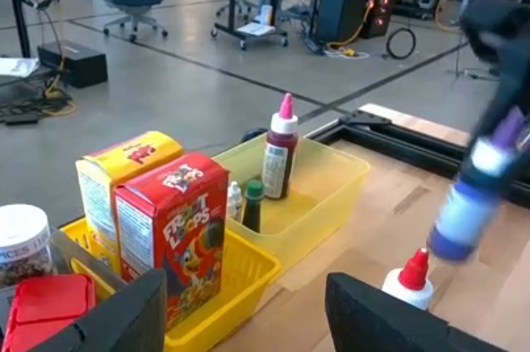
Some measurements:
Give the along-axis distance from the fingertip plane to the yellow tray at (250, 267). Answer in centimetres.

20.9 cm in the pointing direction.

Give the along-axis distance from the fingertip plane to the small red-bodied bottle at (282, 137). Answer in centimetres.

35.9 cm in the pointing direction.

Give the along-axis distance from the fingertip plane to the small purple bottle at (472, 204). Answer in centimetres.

18.9 cm in the pointing direction.

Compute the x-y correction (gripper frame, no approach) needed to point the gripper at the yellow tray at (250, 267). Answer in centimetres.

The in-plane displacement from the gripper axis to the yellow tray at (250, 267) amounts to 2.2 cm to the right and 10.0 cm down.

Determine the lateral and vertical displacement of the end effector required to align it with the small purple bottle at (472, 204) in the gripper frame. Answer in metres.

Move the gripper 0.177 m to the right and 0.041 m down.

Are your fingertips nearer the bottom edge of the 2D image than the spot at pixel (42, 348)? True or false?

False.

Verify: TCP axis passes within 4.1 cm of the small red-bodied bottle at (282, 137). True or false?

false

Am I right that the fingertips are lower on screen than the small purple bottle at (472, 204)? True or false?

True.

